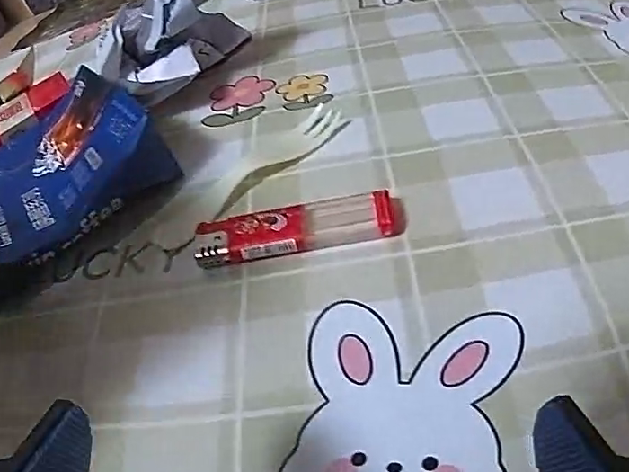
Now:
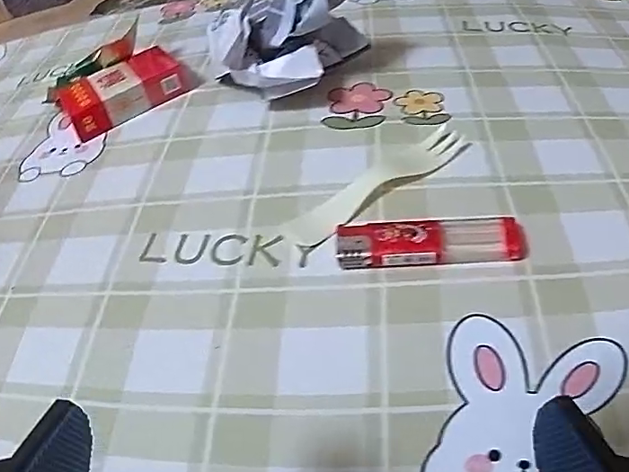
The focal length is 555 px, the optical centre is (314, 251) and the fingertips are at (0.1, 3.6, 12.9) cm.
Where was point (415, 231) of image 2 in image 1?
[275, 219]
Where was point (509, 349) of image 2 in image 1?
[379, 336]
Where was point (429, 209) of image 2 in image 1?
[301, 193]
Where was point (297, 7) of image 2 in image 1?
[165, 8]
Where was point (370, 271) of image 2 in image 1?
[231, 267]
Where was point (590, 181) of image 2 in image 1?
[485, 140]
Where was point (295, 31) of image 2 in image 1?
[165, 32]
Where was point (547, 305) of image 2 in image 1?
[427, 281]
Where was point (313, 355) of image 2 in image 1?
[167, 363]
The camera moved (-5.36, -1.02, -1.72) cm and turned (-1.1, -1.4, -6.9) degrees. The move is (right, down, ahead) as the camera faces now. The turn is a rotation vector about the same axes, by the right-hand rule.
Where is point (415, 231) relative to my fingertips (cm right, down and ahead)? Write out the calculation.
Same point in image 1: (275, 219)
Lens distortion: small
Without the rotation = (275, 219) rotated by (1.1, 1.4, 6.9) degrees = (293, 205)
Shift in x = 293 − 415 = -122 px
Pixels from centre = 293 − 314 = -21 px
Depth = (focal length × move right − pixels from centre × move ahead) ÷ shift = (555 × (-5.36) − (-21) × (-1.72)) ÷ (-122) = (-2974.8 − 36.12) ÷ (-122) = -3010.92 ÷ (-122) = 24.7 cm
Right of the camera = (x − centre x) × depth ÷ focal length = (415 − 314) × 24.7 ÷ 555 = 4.5 cm
Down from the camera = (y − centre y) × depth ÷ focal length = (231 − 251) × 24.7 ÷ 555 = -0.9 cm
Offset = (right, down, depth) − fingertips = (4.5, -0.9, 24.7) − (0.1, 3.6, 12.9) = (4.4, -4.5, 11.8) cm
Between the fingers? no
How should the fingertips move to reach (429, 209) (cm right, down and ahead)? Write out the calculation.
Same point in image 1: (301, 193)
Lens distortion: small
Without the rotation = (301, 193) rotated by (1.1, 1.4, 6.9) degrees = (322, 182)
Shift in x = 322 − 429 = -107 px
Pixels from centre = 322 − 314 = 8 px
Depth = (focal length × move right − pixels from centre × move ahead) ÷ shift = (555 × (-5.36) − 8 × (-1.72)) ÷ (-107) = (-2974.8 − (-13.76)) ÷ (-107) = -2961.04 ÷ (-107) = 27.7 cm
Right of the camera = (x − centre x) × depth ÷ focal length = (429 − 314) × 27.7 ÷ 555 = 5.7 cm
Down from the camera = (y − centre y) × depth ÷ focal length = (209 − 251) × 27.7 ÷ 555 = -2.1 cm
Offset = (right, down, depth) − fingertips = (5.7, -2.1, 27.7) − (0.1, 3.6, 12.9) = (5.6, -5.7, 14.8) cm
Between the fingers? no
